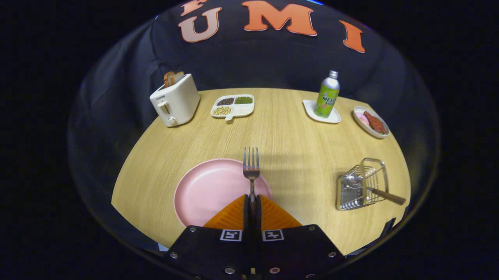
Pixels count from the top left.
Straight-line distance, point (167,112) to the pink plate @ (210,190): 0.319 m.
The pink plate @ (210,190) has a depth from the camera of 0.244 m.
Point (167,112) lies at roughly 0.340 m from the camera.
The depth of point (168,136) is 0.382 m.
The distance from the camera to point (329,207) is 0.195 m.
